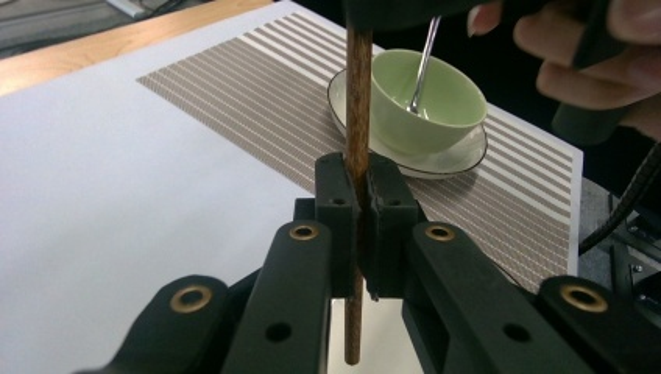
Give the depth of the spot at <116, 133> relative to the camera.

It's 0.290 meters away.

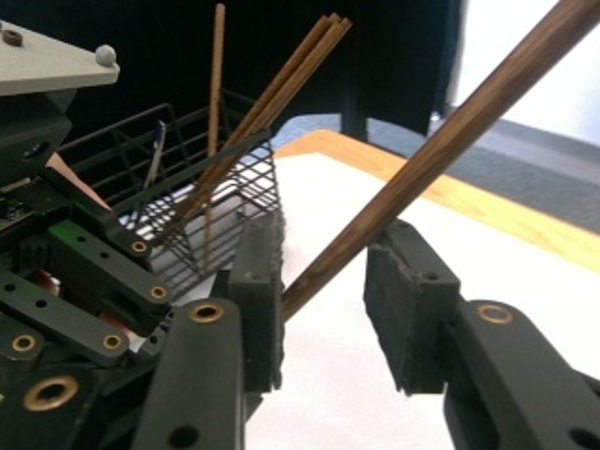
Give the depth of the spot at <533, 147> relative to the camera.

It's 1.663 meters away.

